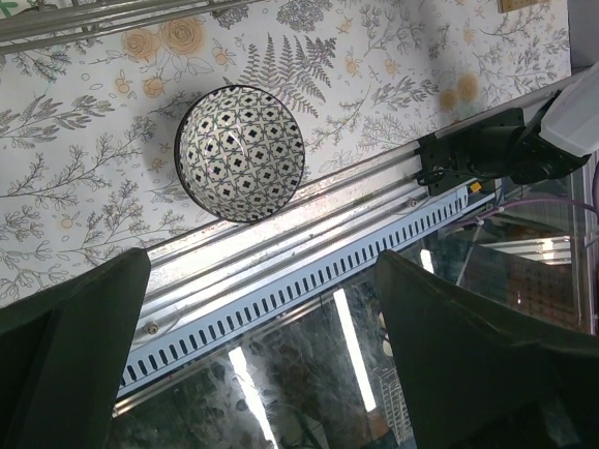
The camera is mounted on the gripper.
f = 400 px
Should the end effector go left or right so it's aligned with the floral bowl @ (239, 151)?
That's left.

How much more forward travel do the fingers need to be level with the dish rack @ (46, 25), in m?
0.12 m ahead.

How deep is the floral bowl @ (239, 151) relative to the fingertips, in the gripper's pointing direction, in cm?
That'd be 17 cm.

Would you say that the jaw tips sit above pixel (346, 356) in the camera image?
Yes.

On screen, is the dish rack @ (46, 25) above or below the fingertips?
In the picture, the dish rack @ (46, 25) is above the fingertips.

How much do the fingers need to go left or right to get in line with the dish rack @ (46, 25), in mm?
Approximately 107 mm left.

